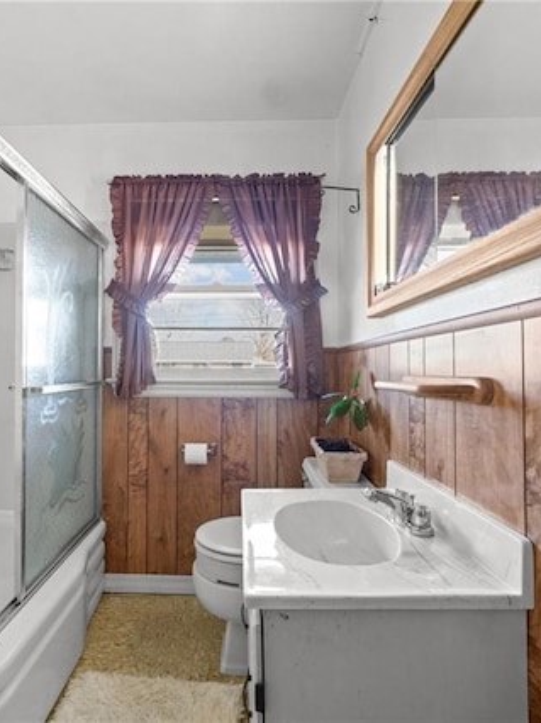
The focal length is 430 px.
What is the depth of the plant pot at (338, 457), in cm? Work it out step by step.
Opposite edges: (314, 455), (368, 455)
True span: about 19.5 cm
Span in pixels = 368 - 314 = 54 px
Distance from the camera = focal length * true span / span in pixels = 430 * 19.5 / 54 = 155.3 cm
